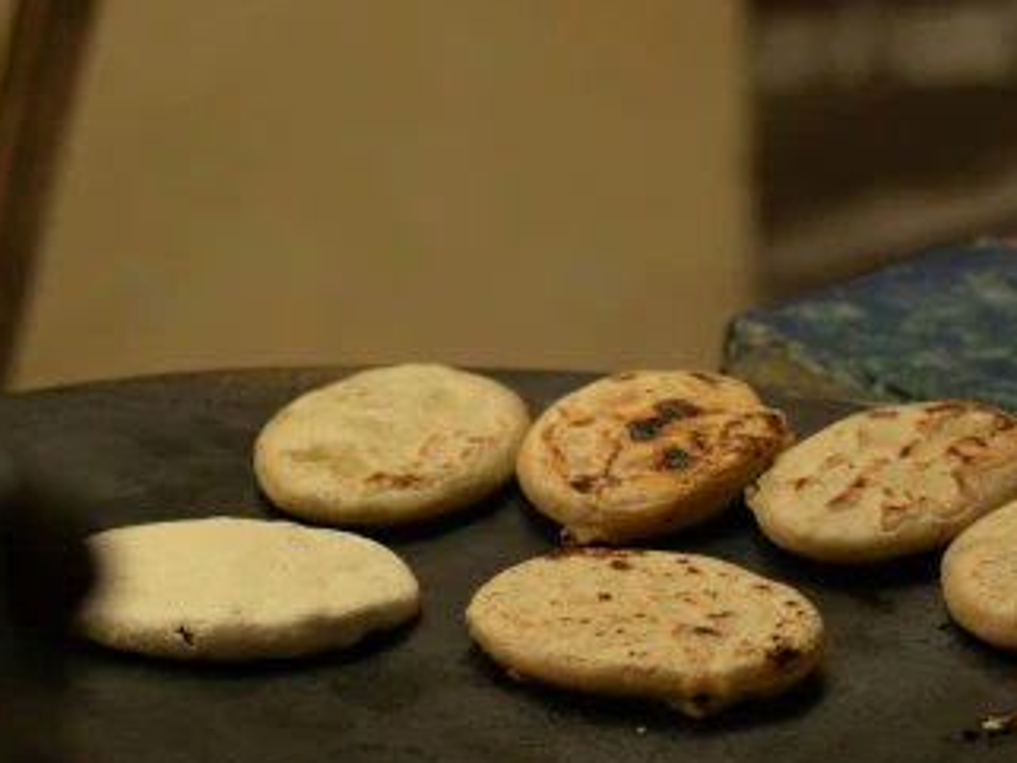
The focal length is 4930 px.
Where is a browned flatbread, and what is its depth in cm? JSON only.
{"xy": [647, 628], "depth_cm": 150.5}
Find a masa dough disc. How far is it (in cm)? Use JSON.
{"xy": [895, 479], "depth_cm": 159.0}
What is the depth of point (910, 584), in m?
1.580
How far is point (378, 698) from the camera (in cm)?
150.7
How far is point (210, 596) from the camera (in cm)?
151.5
